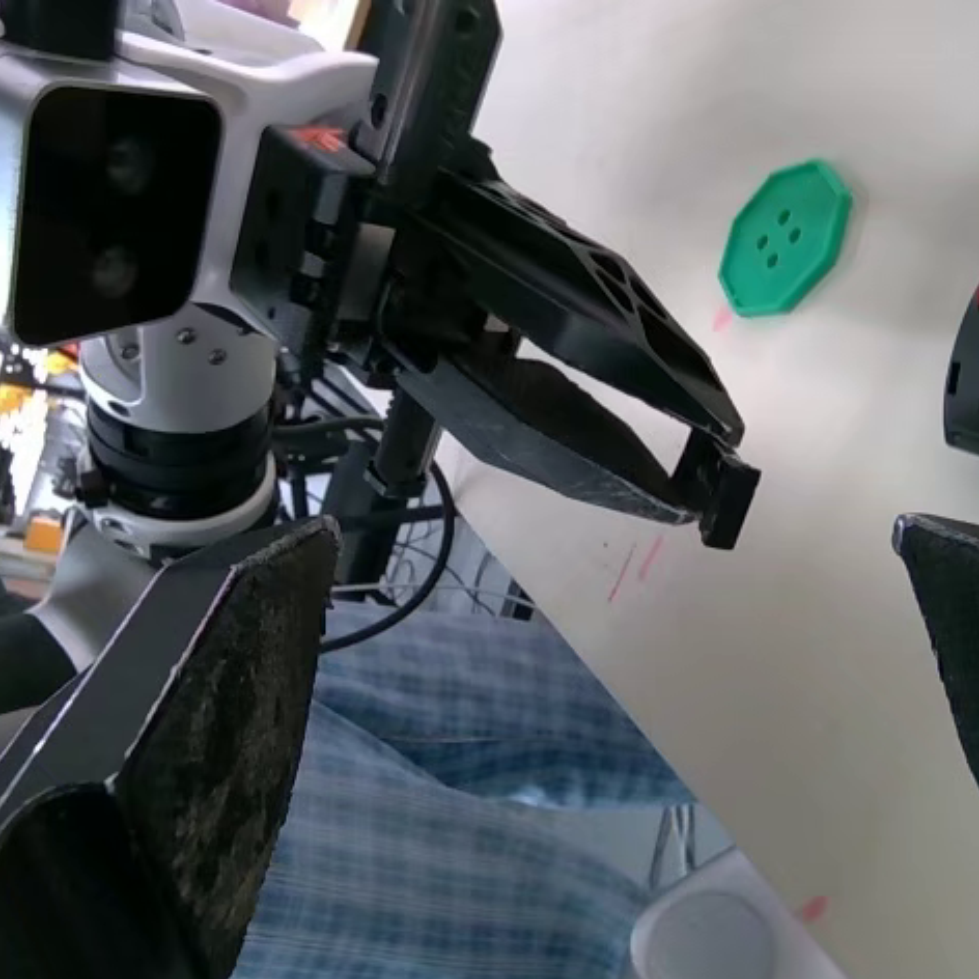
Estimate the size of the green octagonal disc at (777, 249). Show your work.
Physical span ≈ 4.6 cm
Opposite edges: (733, 306), (836, 176)
Span in pixels = √((836 − 733)² + (306 − 176)²) = 166 px
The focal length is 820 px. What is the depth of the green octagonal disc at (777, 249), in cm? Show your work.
Depth = focal length × physical span ÷ span in pixels = 820 × 4.6 ÷ 166 = 22.7 cm
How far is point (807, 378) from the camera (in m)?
0.227
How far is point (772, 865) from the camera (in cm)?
19.7
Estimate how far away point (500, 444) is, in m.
0.147
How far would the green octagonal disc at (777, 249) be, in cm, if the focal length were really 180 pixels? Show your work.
Depth = focal length × physical span ÷ span in pixels = 180 × 4.6 ÷ 166 = 5.0 cm
